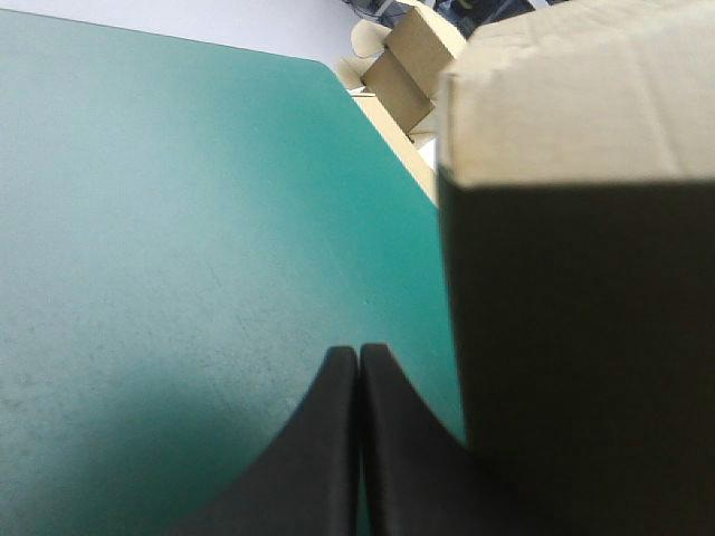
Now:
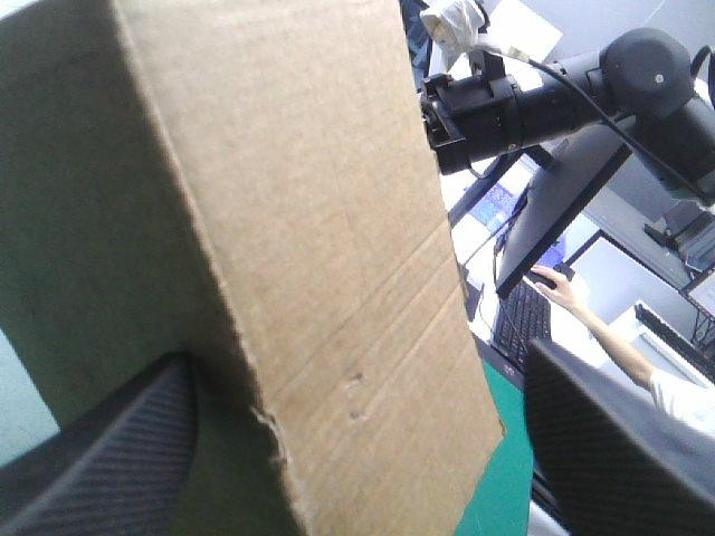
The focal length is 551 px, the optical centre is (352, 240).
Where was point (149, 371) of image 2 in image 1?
on the gripper
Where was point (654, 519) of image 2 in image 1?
on the gripper
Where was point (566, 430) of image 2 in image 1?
on the gripper
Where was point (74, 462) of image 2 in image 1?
on the gripper
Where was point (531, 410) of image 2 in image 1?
on the gripper
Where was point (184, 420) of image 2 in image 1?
on the gripper
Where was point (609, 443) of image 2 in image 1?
on the gripper
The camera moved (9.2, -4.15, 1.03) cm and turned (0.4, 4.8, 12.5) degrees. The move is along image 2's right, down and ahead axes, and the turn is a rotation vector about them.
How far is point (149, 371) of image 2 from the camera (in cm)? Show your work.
Match in image 1: it moves with the camera, so can't triangulate
Depth by eye ≈ 10.4 cm
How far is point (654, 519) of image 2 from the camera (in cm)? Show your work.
Match in image 1: it moves with the camera, so can't triangulate
Depth by eye ≈ 7.0 cm
